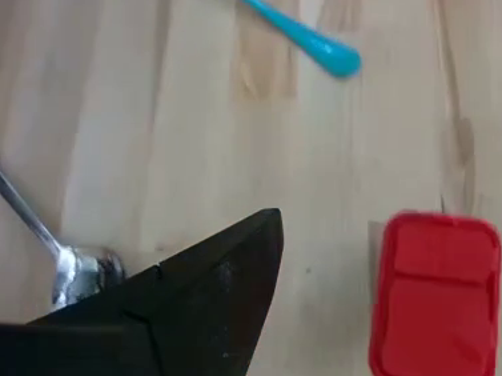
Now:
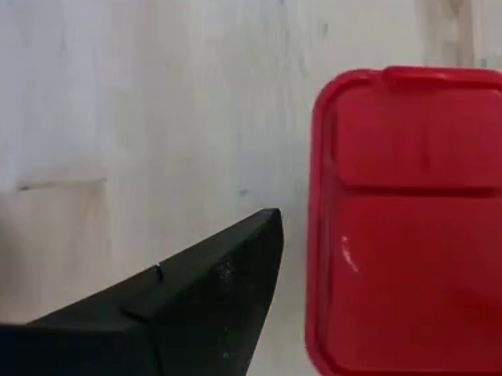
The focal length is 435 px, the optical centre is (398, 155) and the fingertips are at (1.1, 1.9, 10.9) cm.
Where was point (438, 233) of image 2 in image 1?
[444, 303]
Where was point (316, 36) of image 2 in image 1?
[368, 168]
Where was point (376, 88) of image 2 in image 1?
[420, 223]
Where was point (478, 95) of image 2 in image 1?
[473, 233]
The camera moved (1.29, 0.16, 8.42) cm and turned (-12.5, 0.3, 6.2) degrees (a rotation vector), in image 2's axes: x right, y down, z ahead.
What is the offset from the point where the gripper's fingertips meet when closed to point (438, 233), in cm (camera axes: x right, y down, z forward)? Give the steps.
In image 1: (444, 303)
Lens distortion: small
Corrected for the turn = (444, 303) rotated by (12.5, -0.3, -6.2) degrees = (450, 198)
Disparity in y = 198 - 233 = -35 px
Pixels from centre = 198 - 155 = 43 px
Depth = (focal length * move down - pixels from centre * move ahead) / disparity = (435 * 0.16 - 43 * 8.42) / (-35) = (69.6 - 362.06) / (-35) = -292.46 / (-35) = 8.4 cm
Right of the camera = (x - centre x) * depth / focal length = (438 - 398) * 8.4 / 435 = 0.8 cm
Down from the camera = (y - centre y) * depth / focal length = (233 - 155) * 8.4 / 435 = 1.5 cm
From the fingertips = (right, down, depth) - fingertips = (0.8, 1.5, 8.4) - (1.1, 1.9, 10.9) = (-0.3, -0.4, -2.5) cm
Between the fingers? maybe
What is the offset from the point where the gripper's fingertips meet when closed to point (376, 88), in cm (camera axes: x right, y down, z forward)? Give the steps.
In image 1: (420, 223)
Lens distortion: small
Corrected for the turn = (420, 223) rotated by (12.5, -0.3, -6.2) degrees = (420, 125)
Disparity in x = 420 - 376 = 44 px
Pixels from centre = 420 - 398 = 22 px
Depth = (focal length * move right - pixels from centre * move ahead) / disparity = (435 * 1.29 - 22 * 8.42) / 44 = (561.15 - 185.24) / 44 = 375.91 / 44 = 8.5 cm
Right of the camera = (x - centre x) * depth / focal length = (376 - 398) * 8.5 / 435 = -0.4 cm
Down from the camera = (y - centre y) * depth / focal length = (88 - 155) * 8.5 / 435 = -1.3 cm
From the fingertips = (right, down, depth) - fingertips = (-0.4, -1.3, 8.5) - (1.1, 1.9, 10.9) = (-1.5, -3.2, -2.4) cm
Between the fingers? no
